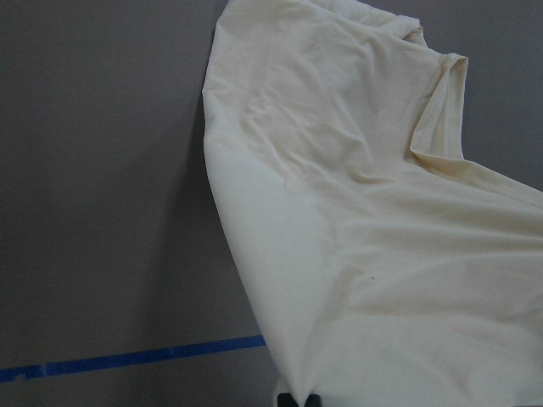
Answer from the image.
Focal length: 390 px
delta depth the point at (340, 45) vs the point at (156, 192)? A rough figure will do. Tell me briefly.
=> 0.06 metres, approximately.
Compute the depth of the point at (246, 337) in camera coordinates. A rough figure will do. Tell me briefly.
=> About 0.36 metres from the camera.
How much is the distance from the point at (173, 314) to the point at (340, 45)? A rough figure will do. Tell me briefly.
=> Straight line: 0.31 metres.
Quick one: depth of the point at (173, 314)? A rough figure will do. Tell me briefly.
=> Around 0.34 metres.
